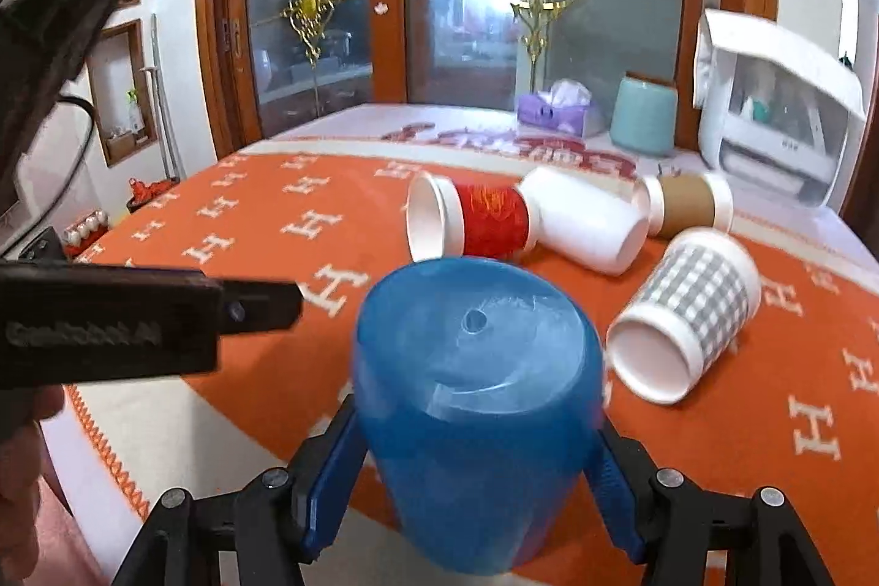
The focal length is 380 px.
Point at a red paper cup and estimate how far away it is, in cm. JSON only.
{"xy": [452, 220], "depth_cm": 22.7}
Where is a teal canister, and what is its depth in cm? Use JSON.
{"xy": [643, 123], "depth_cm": 52.1}
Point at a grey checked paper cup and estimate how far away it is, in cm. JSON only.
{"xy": [701, 292], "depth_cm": 16.5}
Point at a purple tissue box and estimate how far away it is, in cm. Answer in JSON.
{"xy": [582, 120], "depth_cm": 58.0}
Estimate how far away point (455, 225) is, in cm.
22.9
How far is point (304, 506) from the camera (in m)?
0.070
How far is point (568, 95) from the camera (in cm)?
59.9
